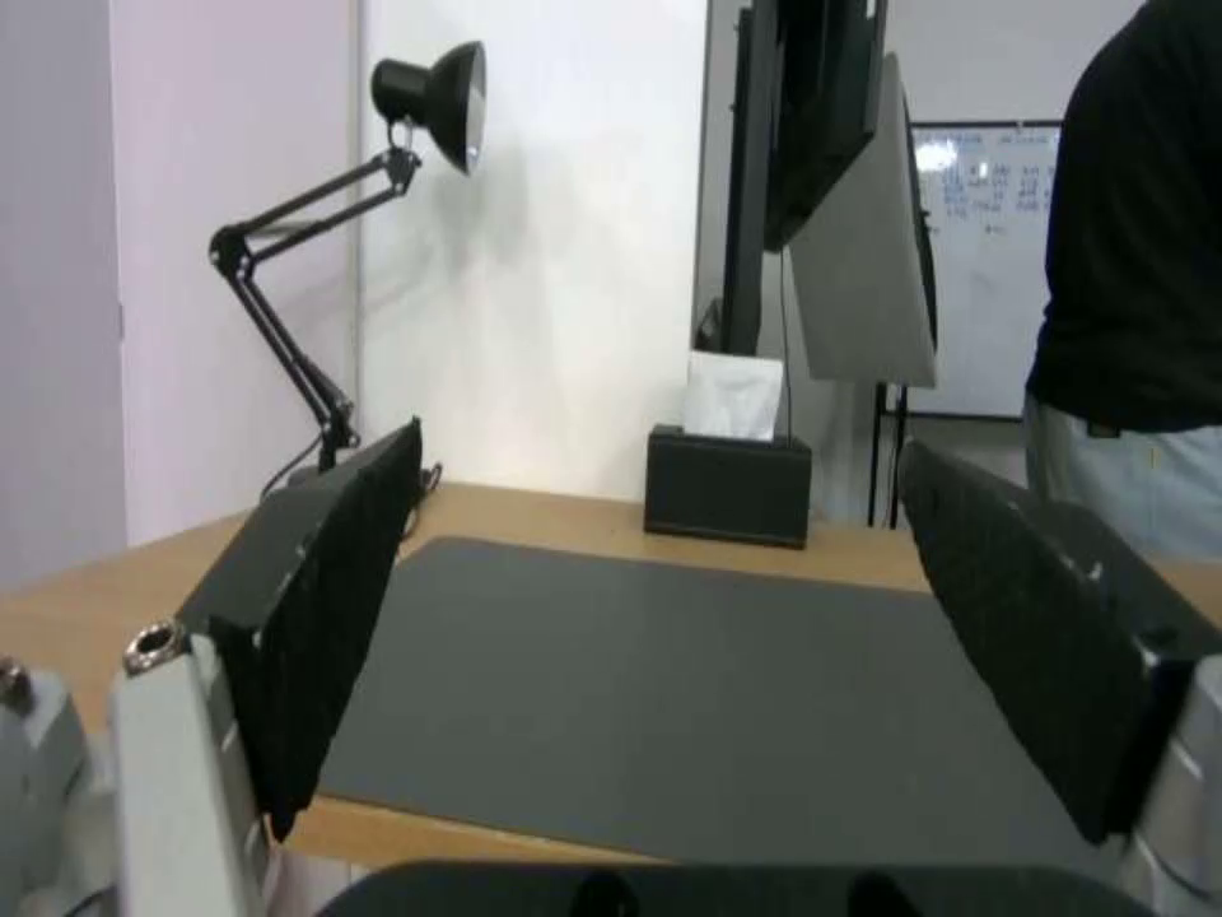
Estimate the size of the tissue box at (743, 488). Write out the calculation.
True size: about 19.3 cm
Endpoints: (647, 479), (809, 495)
Size in the image = sqrt((809 - 647)^2 + (495 - 479)^2) = 163 px
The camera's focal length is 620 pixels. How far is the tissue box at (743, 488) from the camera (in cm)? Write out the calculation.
Distance from the camera = focal length * true size / size in the image = 620 * 19.3 / 163 = 73.4 cm
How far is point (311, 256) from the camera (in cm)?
92.7
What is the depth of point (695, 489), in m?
0.750
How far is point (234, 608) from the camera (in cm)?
8.1
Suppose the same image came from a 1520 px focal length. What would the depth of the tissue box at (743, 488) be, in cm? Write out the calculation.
Distance from the camera = focal length * true size / size in the image = 1520 * 19.3 / 163 = 180.0 cm
